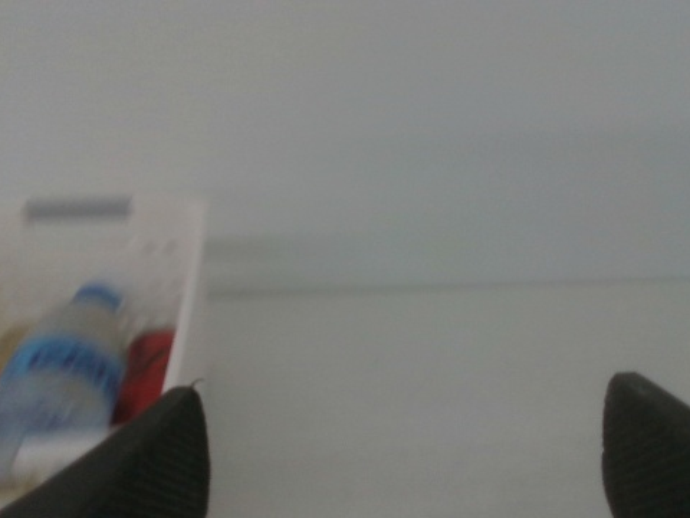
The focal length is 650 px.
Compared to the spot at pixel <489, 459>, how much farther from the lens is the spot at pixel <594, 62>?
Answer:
about 120 mm
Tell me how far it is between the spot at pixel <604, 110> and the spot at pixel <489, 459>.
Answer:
about 340 mm
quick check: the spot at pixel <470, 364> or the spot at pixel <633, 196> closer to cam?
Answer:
the spot at pixel <470, 364>
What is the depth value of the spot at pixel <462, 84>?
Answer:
about 569 mm
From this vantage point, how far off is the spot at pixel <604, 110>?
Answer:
about 586 mm
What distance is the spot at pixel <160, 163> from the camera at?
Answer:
about 585 mm
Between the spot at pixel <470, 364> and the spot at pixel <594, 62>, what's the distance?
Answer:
about 288 mm
